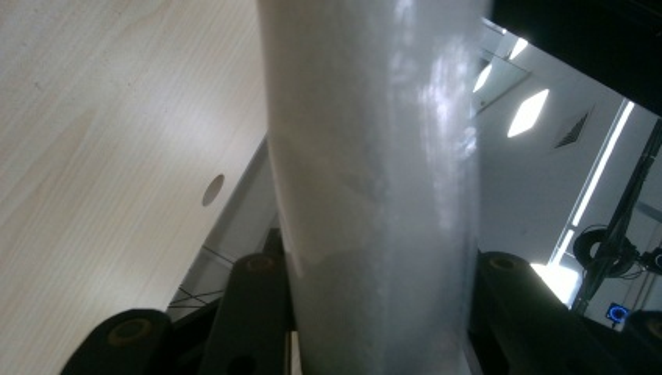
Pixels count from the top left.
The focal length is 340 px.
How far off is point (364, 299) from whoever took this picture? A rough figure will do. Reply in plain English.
From the lens, point (364, 299) is about 7 cm away.

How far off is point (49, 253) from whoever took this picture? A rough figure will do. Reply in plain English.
From the lens, point (49, 253) is about 21 cm away.

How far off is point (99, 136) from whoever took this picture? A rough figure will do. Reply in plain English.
From the lens, point (99, 136) is about 20 cm away.

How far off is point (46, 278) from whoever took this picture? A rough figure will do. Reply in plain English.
From the lens, point (46, 278) is about 21 cm away.

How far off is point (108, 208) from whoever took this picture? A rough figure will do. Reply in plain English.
From the lens, point (108, 208) is about 24 cm away.

